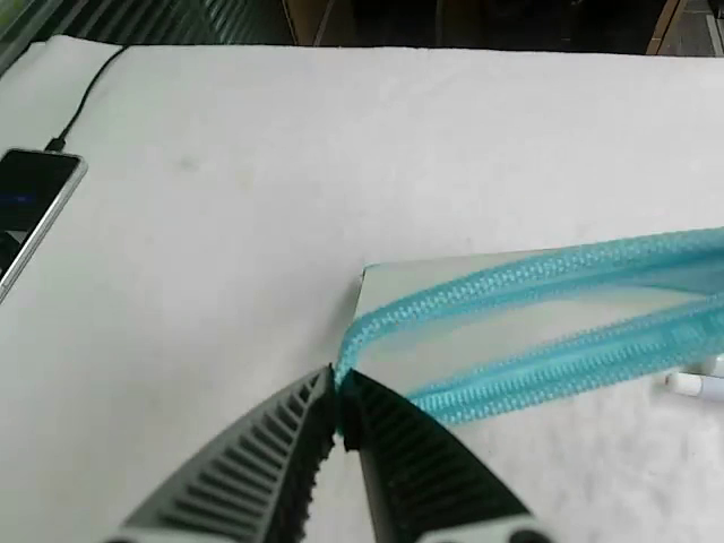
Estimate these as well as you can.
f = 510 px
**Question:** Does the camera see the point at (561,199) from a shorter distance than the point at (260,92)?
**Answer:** Yes

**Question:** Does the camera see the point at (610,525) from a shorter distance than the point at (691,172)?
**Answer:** Yes

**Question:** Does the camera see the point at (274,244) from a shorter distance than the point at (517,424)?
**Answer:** No

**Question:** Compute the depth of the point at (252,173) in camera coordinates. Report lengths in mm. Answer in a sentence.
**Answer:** The distance from the camera to the point at (252,173) comes out to 379mm.

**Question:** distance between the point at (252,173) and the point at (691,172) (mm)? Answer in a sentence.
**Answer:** As the crow flies, the point at (252,173) to the point at (691,172) is 291mm.

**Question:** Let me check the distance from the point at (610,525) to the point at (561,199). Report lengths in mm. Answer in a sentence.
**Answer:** Measured point to point, the point at (610,525) and the point at (561,199) are 184mm apart.

